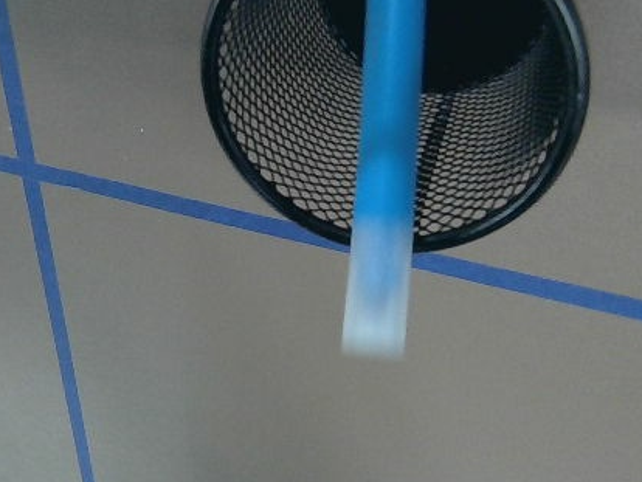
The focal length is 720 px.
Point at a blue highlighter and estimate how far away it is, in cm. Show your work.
Position in the image: (376, 313)
Edges: (360, 133), (418, 137)
Size in the image = sqrt((418 - 360)**2 + (137 - 133)**2) = 58 px
True size ~ 1.4 cm
Distance = focal length * true size / size in the image = 720 * 1.4 / 58 = 17.4 cm
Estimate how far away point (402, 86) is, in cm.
17.1
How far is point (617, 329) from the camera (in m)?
0.294
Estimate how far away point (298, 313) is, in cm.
35.1
